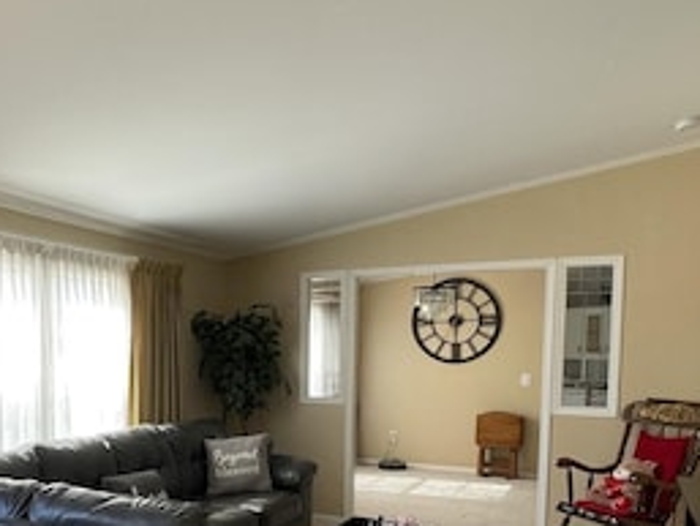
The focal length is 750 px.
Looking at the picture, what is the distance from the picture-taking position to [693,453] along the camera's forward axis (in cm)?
498

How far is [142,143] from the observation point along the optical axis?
11.7 ft

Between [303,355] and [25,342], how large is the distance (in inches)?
101

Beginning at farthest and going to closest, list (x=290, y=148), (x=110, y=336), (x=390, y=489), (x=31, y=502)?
1. (x=390, y=489)
2. (x=110, y=336)
3. (x=290, y=148)
4. (x=31, y=502)

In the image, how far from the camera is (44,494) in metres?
2.34

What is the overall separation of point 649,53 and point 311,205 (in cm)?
231

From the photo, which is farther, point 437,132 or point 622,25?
point 437,132

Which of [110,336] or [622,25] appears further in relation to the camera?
[110,336]

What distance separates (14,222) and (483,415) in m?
5.64

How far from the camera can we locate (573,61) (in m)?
3.56

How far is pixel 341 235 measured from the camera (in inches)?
243

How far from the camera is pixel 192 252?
5981mm

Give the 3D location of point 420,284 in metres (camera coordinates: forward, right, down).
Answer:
(8.59, 0.70, 0.31)

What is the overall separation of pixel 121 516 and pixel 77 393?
245 cm

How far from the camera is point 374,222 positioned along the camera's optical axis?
6.05m

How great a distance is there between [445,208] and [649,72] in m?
2.14

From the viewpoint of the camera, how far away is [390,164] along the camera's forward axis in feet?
15.4

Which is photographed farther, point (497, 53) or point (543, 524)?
point (543, 524)

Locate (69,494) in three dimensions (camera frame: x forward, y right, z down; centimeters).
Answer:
(234, -96, 78)

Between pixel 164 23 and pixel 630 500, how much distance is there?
3.75 meters

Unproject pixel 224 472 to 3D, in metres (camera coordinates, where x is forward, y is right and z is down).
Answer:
(4.64, -0.81, 1.36)

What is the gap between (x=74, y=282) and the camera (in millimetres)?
4484

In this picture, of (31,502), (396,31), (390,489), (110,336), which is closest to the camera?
(31,502)
